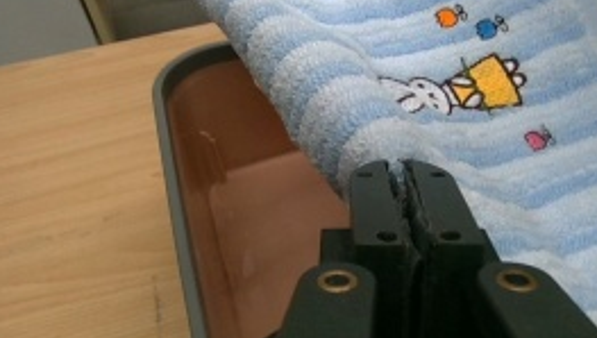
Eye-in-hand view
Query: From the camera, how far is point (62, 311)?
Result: Close to 27.3 cm.
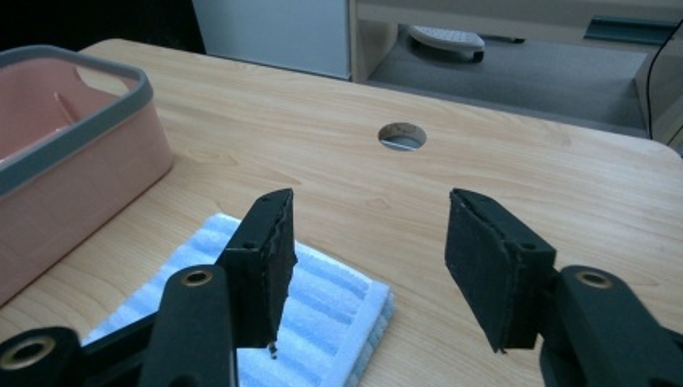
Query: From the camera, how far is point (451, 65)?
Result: Close to 168.7 cm.
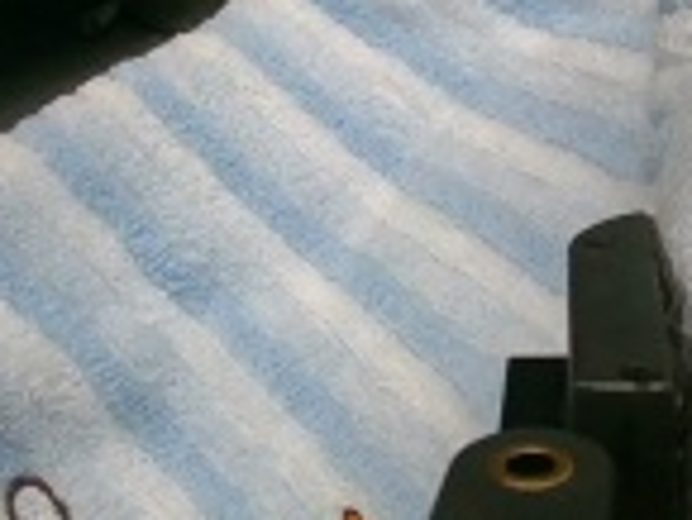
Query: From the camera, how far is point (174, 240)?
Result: Close to 17.0 cm.
